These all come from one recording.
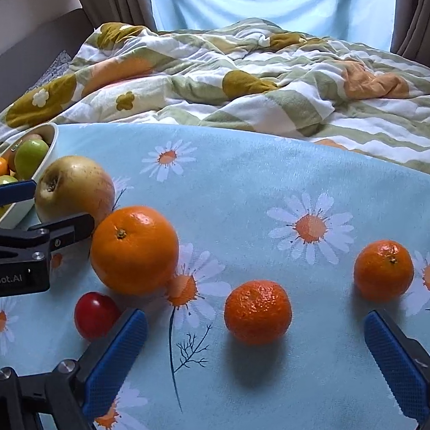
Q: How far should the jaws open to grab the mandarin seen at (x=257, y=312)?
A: Around 3.4cm across.
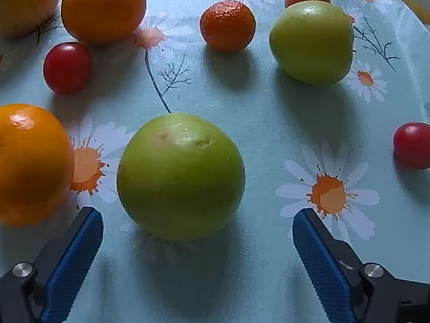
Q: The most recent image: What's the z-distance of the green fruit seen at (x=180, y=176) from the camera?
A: Looks like 9.3cm.
